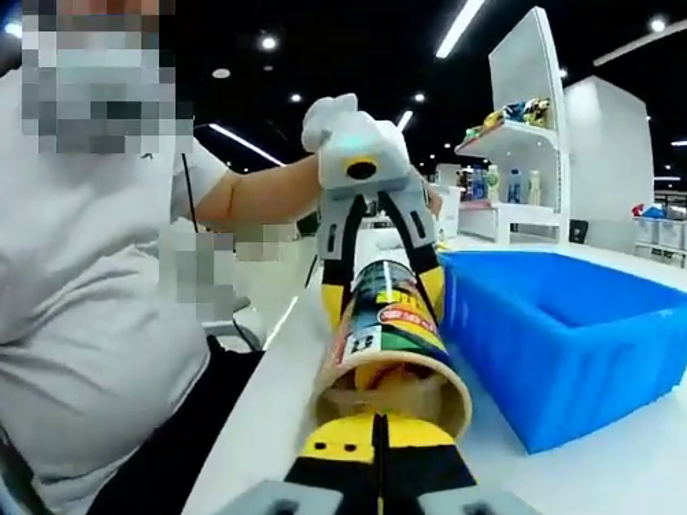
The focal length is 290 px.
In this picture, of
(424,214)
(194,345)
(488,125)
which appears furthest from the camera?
(488,125)

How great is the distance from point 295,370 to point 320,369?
0.065 feet

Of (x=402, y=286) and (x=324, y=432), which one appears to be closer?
(x=324, y=432)

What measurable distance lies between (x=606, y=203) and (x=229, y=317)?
3.066 m

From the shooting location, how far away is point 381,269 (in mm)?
239

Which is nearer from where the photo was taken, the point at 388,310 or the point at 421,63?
the point at 388,310

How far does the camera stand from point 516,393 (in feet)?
0.405

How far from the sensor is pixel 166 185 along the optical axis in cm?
31.8

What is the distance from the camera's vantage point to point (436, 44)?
7.331ft

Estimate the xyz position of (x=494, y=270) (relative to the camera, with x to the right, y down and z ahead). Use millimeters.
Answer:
(164, 13, 286)

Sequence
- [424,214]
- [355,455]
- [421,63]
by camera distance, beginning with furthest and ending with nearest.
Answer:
[421,63] > [424,214] > [355,455]

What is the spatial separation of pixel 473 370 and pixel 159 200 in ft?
1.233

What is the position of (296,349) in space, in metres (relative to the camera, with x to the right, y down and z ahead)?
(-0.044, 0.083, 0.251)

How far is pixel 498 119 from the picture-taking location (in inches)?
41.83

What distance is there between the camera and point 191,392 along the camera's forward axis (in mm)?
248

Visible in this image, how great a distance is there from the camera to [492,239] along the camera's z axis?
3.568 ft

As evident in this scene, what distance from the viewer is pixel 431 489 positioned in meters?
0.051

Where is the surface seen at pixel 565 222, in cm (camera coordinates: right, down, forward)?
(98.4, -17.7, 101.1)

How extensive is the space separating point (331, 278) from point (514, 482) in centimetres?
20.9

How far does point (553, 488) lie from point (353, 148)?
243mm

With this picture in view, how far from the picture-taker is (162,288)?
10.43 inches

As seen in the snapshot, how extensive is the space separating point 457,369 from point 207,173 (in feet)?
1.406
